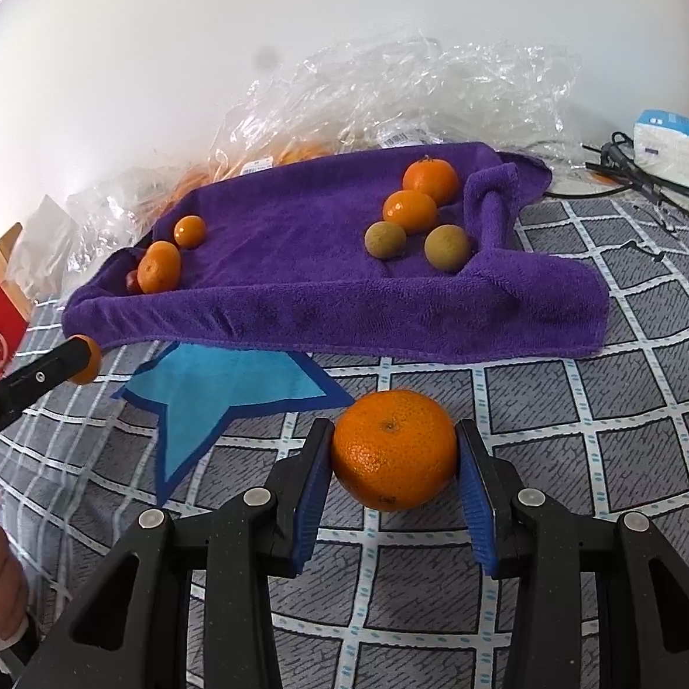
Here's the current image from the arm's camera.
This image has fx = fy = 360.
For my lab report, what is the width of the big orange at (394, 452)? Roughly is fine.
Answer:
4 cm
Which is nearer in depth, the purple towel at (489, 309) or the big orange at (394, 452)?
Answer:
the big orange
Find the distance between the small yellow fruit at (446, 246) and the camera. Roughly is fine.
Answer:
19 cm
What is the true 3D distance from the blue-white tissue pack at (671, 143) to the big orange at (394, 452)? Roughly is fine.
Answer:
38 cm
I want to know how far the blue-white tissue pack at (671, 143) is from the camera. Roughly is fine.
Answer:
24 cm
